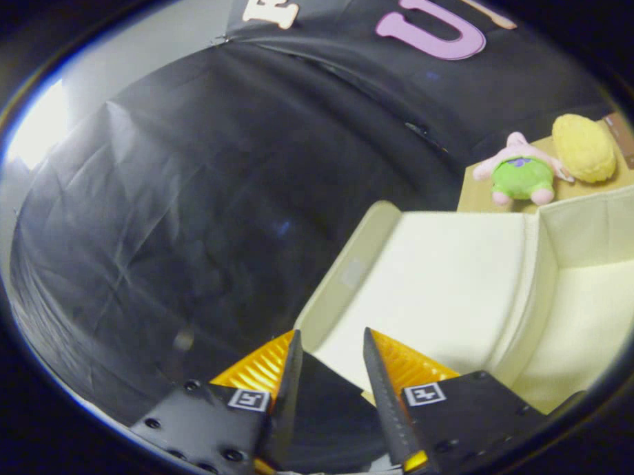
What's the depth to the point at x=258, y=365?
9.2 centimetres.
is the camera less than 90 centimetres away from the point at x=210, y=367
Yep.
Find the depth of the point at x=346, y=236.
56.5 centimetres.
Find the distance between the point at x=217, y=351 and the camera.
43.1 centimetres.
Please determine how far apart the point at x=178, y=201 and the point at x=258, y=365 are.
52.9 centimetres.
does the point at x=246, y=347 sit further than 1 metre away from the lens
Nope.
